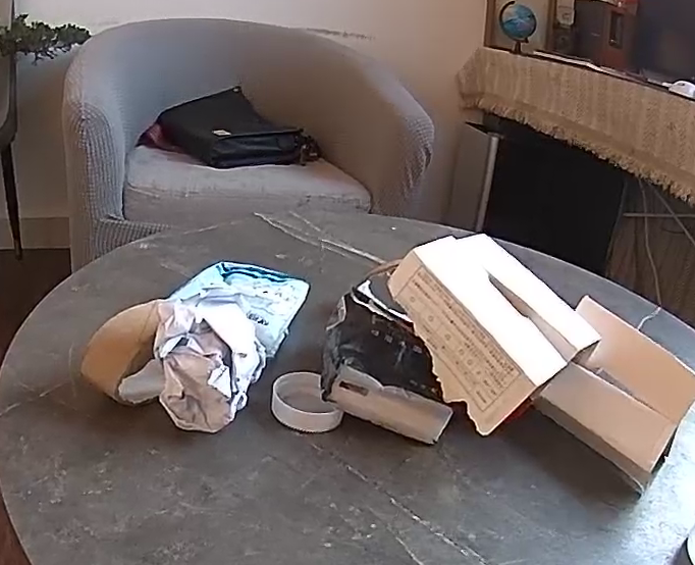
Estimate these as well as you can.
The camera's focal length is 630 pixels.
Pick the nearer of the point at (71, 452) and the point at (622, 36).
The point at (71, 452)

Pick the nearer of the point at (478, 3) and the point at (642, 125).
The point at (642, 125)

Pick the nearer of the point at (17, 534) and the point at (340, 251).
The point at (17, 534)

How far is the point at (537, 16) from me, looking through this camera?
1753 mm

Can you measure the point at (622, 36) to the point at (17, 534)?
1972 mm

